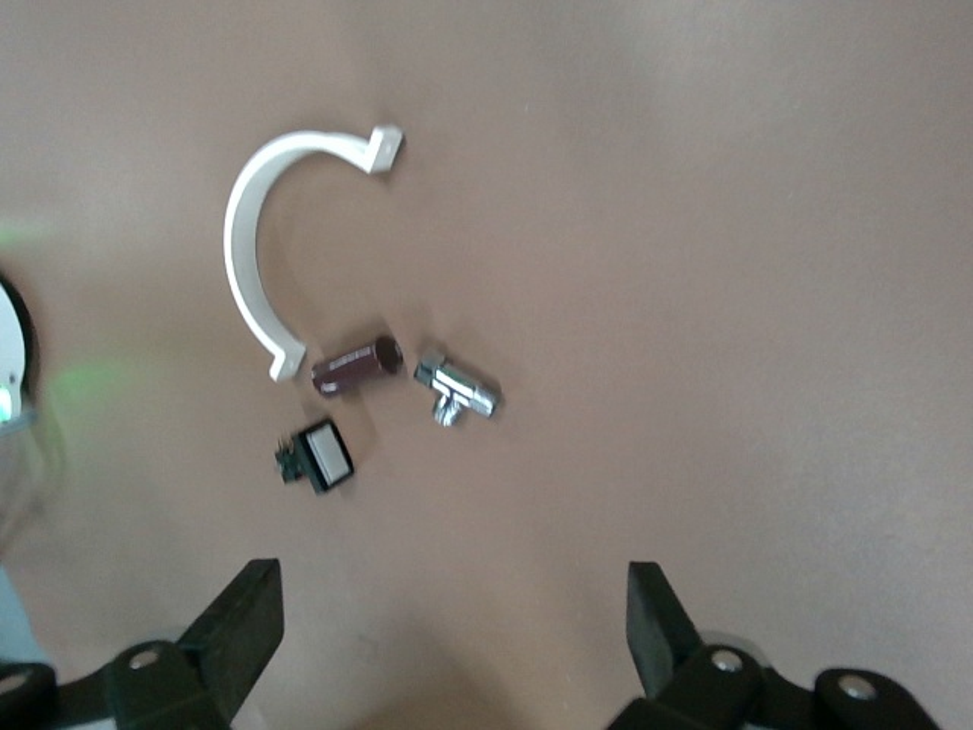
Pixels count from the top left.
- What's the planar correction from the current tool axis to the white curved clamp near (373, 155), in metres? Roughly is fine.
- Left 0.06 m and up 0.18 m.
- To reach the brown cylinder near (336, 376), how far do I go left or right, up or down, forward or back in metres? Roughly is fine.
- Left 0.10 m, up 0.04 m and forward 0.25 m.
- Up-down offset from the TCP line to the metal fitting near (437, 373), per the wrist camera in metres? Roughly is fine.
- Up 0.04 m.
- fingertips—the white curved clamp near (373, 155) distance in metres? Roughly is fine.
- 0.29 m.
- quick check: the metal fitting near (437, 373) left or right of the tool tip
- Left.
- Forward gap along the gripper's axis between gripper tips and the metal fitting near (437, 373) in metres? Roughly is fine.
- 0.23 m.
